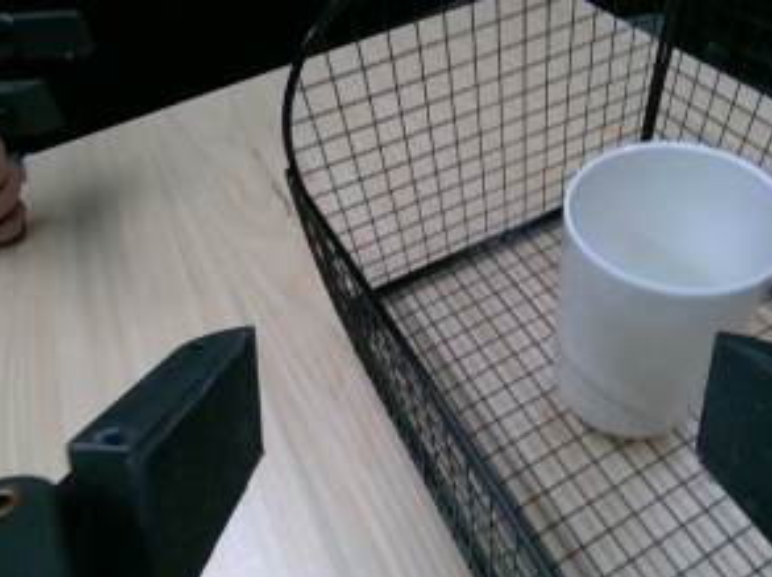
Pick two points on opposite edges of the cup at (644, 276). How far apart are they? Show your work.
True span ≈ 11.4 cm
Edges: (567, 403), (722, 151)
Span in the image = √((722 − 567)² + (403 − 151)²) = 296 px
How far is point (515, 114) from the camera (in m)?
0.427
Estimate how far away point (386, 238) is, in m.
0.358
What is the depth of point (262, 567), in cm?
23.8
